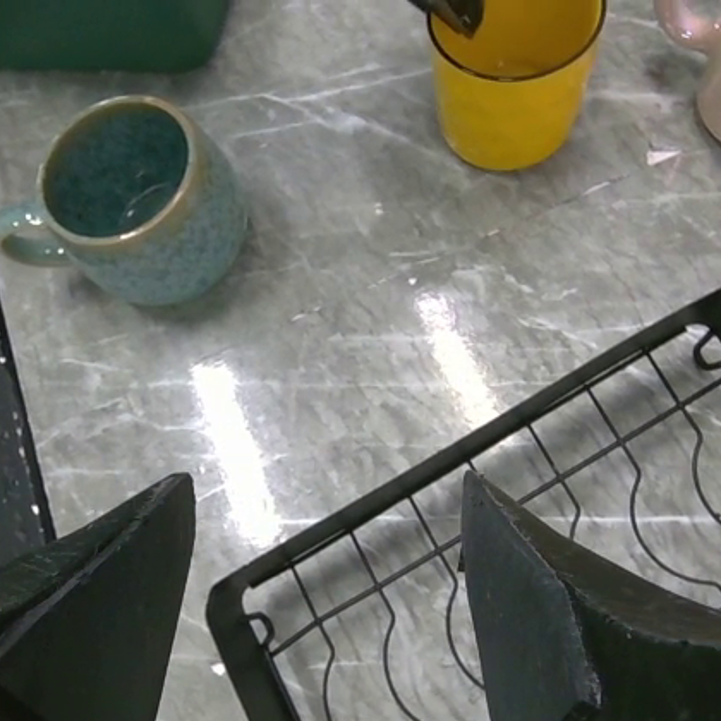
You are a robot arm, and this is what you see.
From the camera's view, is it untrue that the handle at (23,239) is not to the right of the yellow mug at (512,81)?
No
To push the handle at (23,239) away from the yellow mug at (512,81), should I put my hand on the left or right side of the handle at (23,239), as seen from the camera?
Right
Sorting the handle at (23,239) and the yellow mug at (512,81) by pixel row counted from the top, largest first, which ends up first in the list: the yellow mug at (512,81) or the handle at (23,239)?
The handle
